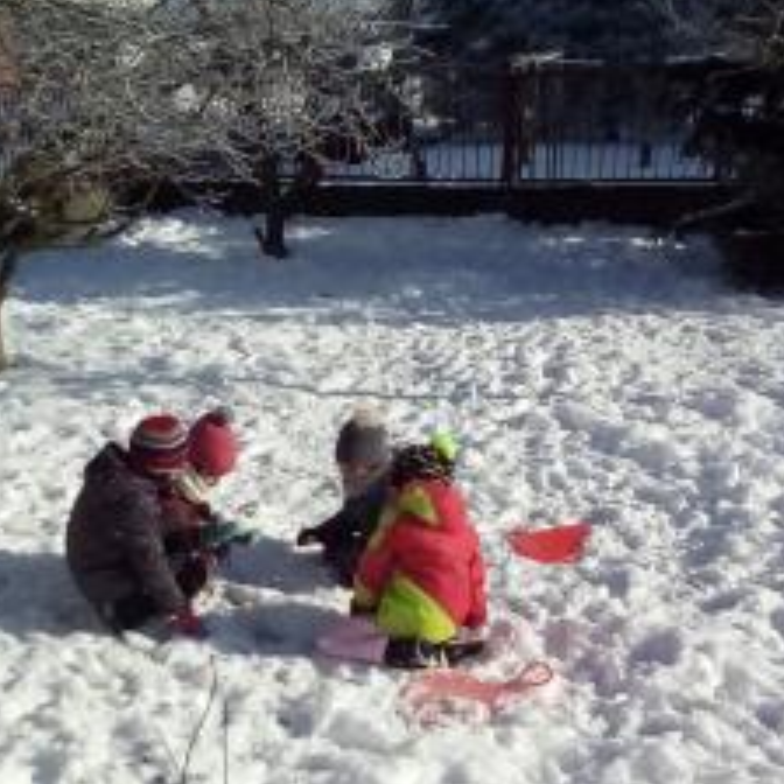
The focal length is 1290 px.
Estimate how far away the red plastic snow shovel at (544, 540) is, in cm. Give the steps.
Endpoints: (509, 544), (590, 534)
True span ≈ 34.9 cm
Span in pixels = sqrt((590 - 509)^2 + (544 - 534)^2) = 82 px
Distance = focal length * true span / span in pixels = 1290 * 34.9 / 82 = 549.0 cm
